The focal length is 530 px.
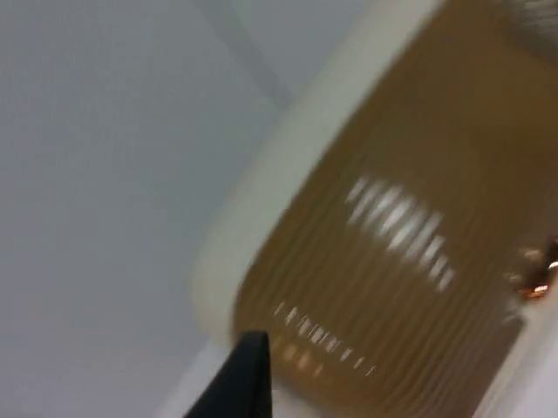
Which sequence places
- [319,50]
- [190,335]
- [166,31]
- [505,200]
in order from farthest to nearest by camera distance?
[190,335], [319,50], [166,31], [505,200]

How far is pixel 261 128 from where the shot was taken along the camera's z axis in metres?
0.56

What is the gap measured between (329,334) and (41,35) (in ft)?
1.01

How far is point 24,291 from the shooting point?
0.50 m

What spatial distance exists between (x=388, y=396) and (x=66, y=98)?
33.9 cm

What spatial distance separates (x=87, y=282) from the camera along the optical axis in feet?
1.76

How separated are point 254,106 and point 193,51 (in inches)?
3.64

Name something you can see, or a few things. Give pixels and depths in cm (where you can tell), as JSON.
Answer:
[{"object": "ribbed lid", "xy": [392, 245]}, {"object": "copper handle", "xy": [536, 279], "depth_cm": 38.1}]

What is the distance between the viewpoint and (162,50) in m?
0.46

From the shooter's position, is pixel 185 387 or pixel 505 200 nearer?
pixel 505 200

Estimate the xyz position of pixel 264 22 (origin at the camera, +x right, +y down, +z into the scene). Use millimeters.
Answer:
(-16, -180, 492)

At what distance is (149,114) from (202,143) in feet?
0.21

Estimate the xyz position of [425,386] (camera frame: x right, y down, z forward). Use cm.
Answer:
(9.5, 11.1, 35.5)

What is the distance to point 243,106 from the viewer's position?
0.53m

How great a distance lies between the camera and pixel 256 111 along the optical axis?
1.795 ft

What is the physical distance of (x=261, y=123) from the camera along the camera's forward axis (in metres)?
0.56

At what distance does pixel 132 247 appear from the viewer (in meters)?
0.55

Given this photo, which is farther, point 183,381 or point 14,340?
point 183,381
